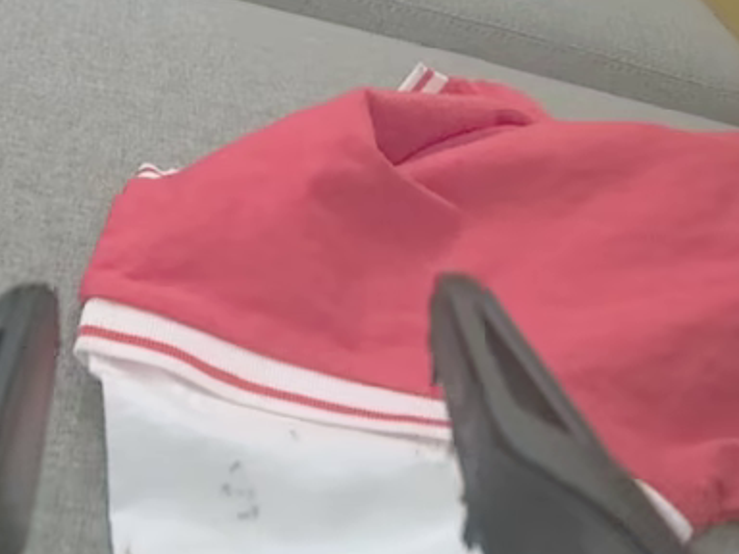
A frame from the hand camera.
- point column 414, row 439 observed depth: 23 cm
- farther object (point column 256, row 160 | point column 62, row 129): point column 62, row 129
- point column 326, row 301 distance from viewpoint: 25 cm
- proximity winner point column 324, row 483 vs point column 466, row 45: point column 324, row 483
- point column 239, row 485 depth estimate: 21 cm
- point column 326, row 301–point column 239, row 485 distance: 6 cm
